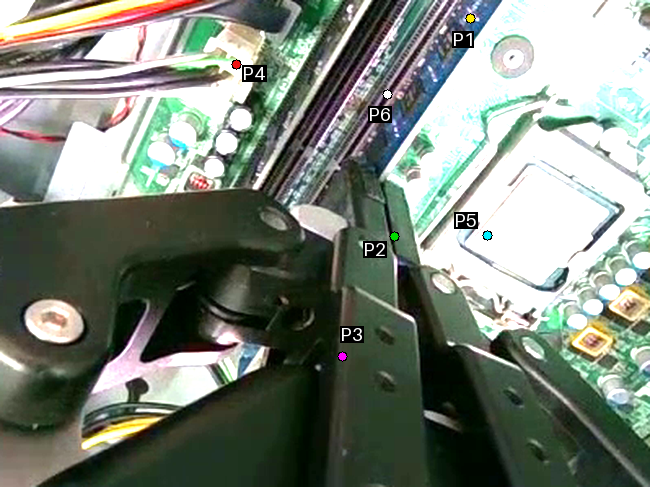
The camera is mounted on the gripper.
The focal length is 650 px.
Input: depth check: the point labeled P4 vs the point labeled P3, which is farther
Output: I think the point labeled P4.
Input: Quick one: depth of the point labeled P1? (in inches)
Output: The point labeled P1 sits about 6.8 inches away.
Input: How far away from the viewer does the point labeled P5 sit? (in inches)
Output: The point labeled P5 sits about 8.0 inches away.
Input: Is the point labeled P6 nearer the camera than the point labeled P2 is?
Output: Nope
